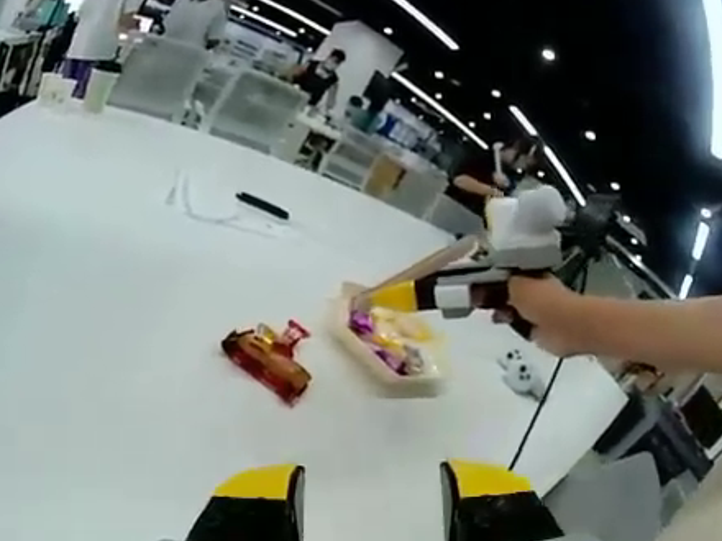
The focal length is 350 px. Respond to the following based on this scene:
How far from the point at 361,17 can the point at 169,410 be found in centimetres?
593.5

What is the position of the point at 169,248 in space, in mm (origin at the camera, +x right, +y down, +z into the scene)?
(-257, -34, 418)

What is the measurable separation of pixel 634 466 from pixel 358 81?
5581 mm

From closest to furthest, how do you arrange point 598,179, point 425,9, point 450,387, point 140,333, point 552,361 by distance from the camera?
point 140,333 < point 450,387 < point 552,361 < point 425,9 < point 598,179

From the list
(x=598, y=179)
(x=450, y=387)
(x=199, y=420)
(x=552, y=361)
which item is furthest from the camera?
(x=598, y=179)

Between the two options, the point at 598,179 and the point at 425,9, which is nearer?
the point at 425,9

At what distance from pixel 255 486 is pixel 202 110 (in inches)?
75.37

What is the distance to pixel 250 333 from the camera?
33.0 cm

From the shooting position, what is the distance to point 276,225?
2.164ft

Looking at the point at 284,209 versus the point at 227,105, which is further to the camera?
the point at 227,105

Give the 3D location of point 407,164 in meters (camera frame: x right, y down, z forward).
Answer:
(0.554, -1.279, 4.032)

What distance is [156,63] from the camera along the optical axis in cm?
124.4

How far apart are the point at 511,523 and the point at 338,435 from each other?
28.7 cm

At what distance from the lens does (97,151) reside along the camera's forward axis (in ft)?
1.70

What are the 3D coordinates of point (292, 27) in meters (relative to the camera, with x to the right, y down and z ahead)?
(-1.140, -4.115, 4.712)

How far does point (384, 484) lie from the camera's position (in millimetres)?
291

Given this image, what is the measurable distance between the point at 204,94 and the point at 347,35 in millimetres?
4165

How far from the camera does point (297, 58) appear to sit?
4.88m

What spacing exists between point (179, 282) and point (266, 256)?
0.18 meters

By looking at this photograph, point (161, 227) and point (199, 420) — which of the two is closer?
point (199, 420)

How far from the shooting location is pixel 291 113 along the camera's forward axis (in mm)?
1777

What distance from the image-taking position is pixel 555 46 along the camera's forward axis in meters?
2.64

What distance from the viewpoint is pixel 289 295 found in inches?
19.06
